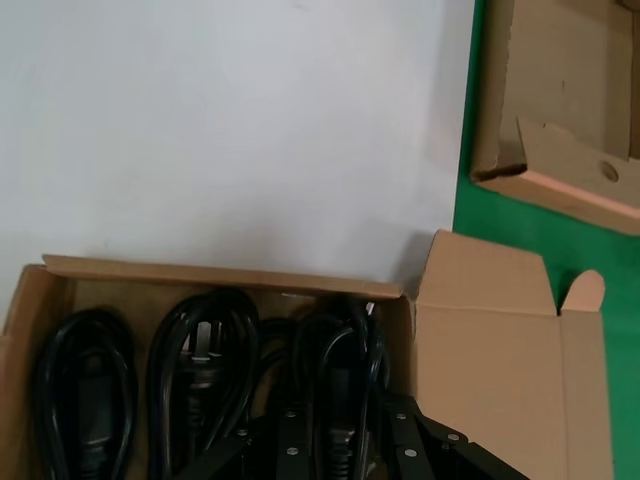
1. depth of the lid at (488, 385)
Tell me briefly.
Maybe 10.3in.
2. What's the depth to pixel (272, 98)? Answer in a sentence.
That's 10.5in.
3. how far away is pixel (584, 350) from pixel (246, 74)
Tell me briefly.
Roughly 13.5in in a straight line.
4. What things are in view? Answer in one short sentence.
There are coiled cables with plugs, two open cardboard boxes, a gripper, and a flat two-coloured surface.
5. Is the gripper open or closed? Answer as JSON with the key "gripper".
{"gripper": "open"}
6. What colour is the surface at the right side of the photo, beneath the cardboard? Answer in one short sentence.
The surface at the right is green.
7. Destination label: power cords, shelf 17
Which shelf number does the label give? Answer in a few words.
Shelf 17
8. Compare the depth of pixel (107, 413) and pixel (86, 82). Which is farther? Answer in a sentence.
That would be pixel (86, 82).
